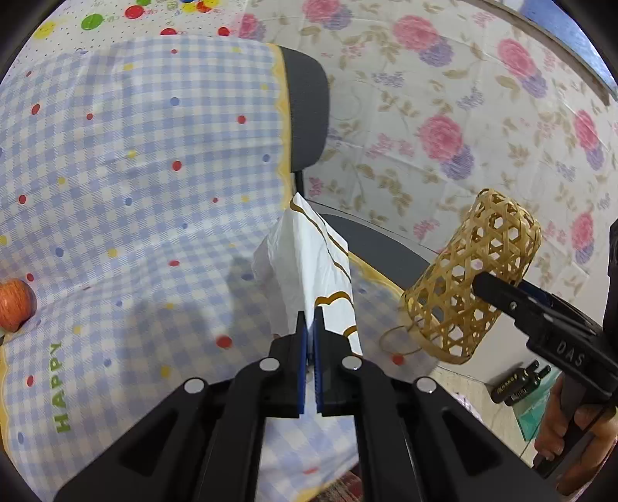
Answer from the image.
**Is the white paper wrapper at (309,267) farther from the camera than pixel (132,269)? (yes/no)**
No

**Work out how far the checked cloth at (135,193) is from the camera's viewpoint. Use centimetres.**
Approximately 26.1 centimetres.

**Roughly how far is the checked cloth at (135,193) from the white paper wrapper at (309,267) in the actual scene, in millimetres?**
Somewhere around 291 millimetres.

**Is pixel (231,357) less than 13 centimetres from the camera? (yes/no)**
No

